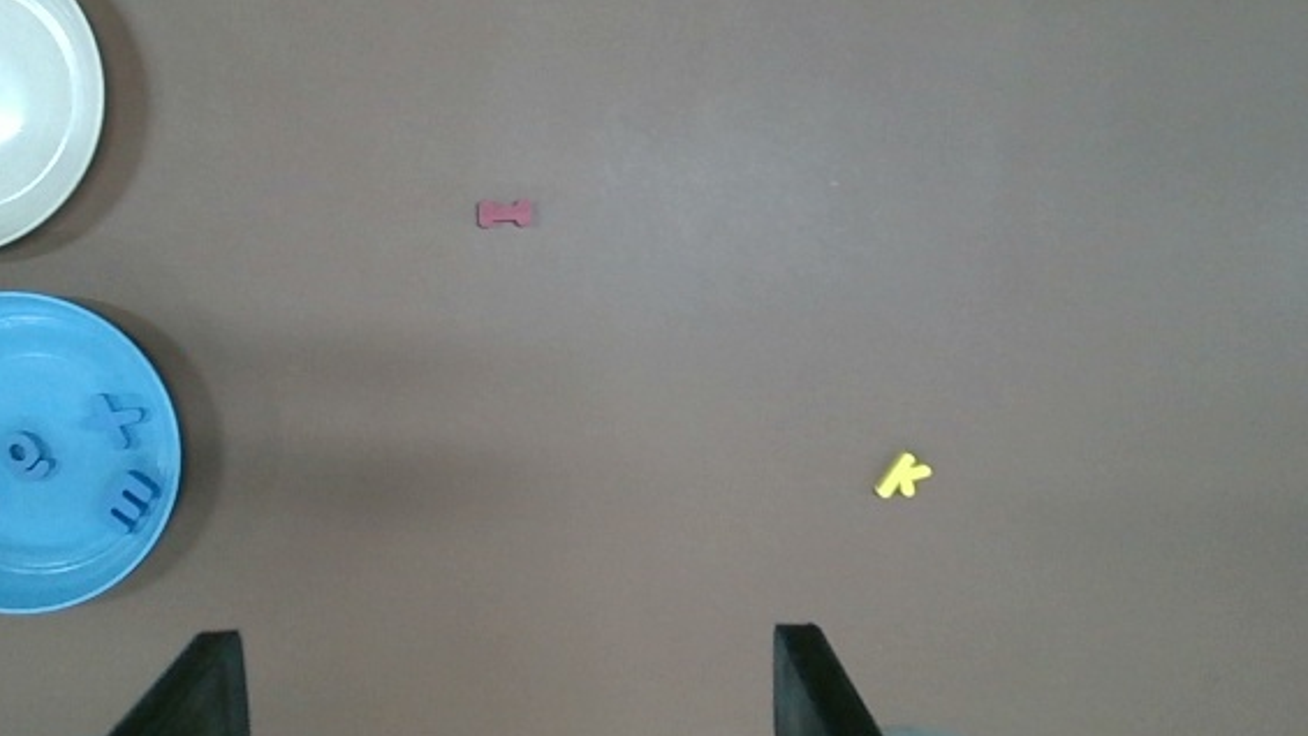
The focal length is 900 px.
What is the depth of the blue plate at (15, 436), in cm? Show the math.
Physical size ≈ 19.4 cm
Opposite edges: (13, 295), (13, 612)
Size in pixels = 612 − 295 = 317 px
Distance = focal length × physical size ÷ size in pixels = 900 × 19.4 ÷ 317 = 55.1 cm
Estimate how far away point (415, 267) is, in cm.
56.6
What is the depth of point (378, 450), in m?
0.572
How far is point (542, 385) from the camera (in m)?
0.573
